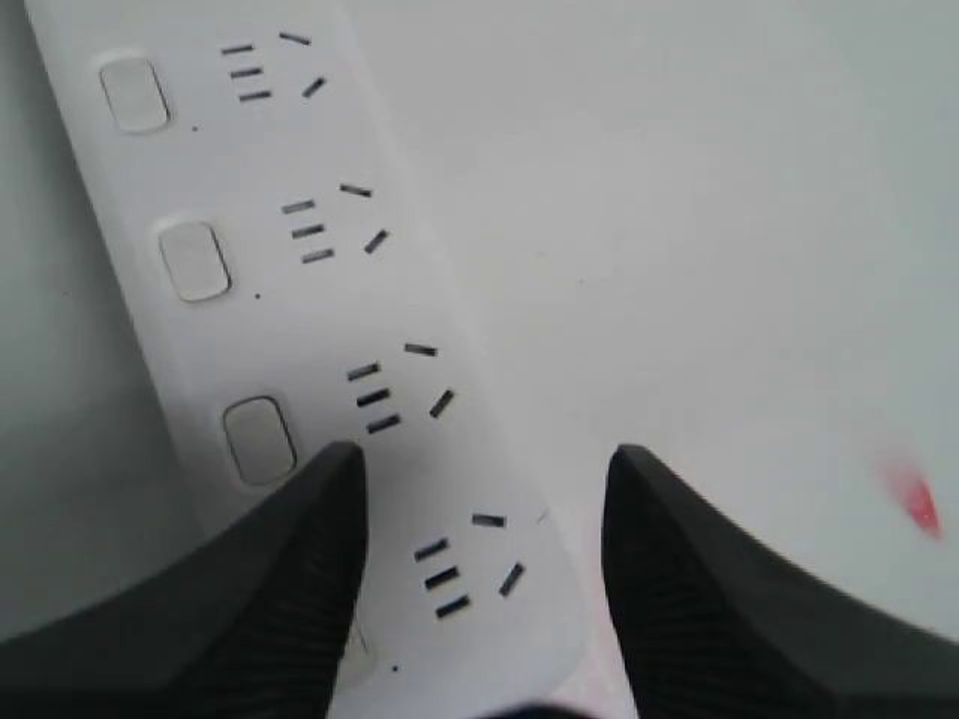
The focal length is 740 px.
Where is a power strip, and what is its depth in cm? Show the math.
Position in the image: (291, 300)
Edges: (161, 398), (445, 283)
Span in the image = sqrt((445 - 161)**2 + (398 - 283)**2) = 306 px
Real span ~ 6.8 cm
Distance = focal length * real span / span in the image = 740 * 6.8 / 306 = 16.4 cm
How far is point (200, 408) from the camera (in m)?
0.15
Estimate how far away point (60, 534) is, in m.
0.17
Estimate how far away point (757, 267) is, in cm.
24.4
